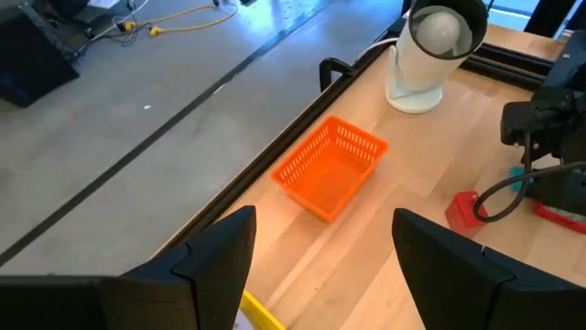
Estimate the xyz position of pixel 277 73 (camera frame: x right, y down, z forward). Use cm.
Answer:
(-12.3, -65.0, 204.6)

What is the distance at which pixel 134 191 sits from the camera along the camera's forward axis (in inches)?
63.23

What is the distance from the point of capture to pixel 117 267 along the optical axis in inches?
53.37

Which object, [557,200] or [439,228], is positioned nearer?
[439,228]

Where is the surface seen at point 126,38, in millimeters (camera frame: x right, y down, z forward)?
(-1468, -1120, 2551)

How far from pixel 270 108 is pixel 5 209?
5.227 feet

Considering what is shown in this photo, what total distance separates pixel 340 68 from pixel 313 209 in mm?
331

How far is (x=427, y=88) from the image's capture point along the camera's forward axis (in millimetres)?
526

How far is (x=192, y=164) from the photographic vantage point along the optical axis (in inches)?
65.54

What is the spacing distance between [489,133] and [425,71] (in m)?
0.17

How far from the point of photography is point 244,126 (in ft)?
5.86

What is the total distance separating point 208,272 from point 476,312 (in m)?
0.06

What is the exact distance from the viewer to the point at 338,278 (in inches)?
15.72

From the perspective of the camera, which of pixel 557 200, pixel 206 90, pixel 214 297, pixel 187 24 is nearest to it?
pixel 214 297

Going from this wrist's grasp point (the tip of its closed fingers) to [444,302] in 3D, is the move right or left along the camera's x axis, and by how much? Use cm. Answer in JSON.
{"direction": "right", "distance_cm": 2.8}

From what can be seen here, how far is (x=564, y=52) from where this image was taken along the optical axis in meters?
0.55

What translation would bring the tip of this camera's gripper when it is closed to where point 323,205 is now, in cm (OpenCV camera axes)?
(3.3, 3.9, 35.0)

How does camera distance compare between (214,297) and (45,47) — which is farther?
(45,47)

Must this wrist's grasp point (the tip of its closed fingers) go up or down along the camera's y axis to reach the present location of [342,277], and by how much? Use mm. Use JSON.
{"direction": "down", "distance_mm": 128}

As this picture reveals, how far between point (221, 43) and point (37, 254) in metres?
1.81

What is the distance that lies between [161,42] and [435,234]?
111.81 inches

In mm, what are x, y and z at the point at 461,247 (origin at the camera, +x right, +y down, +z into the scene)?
(41, 20, 73)

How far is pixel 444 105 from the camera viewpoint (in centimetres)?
55.1

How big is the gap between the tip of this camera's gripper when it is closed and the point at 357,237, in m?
0.34

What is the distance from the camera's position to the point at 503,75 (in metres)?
0.56

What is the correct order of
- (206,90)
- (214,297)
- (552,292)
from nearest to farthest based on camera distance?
(552,292) → (214,297) → (206,90)

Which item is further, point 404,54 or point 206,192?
point 206,192
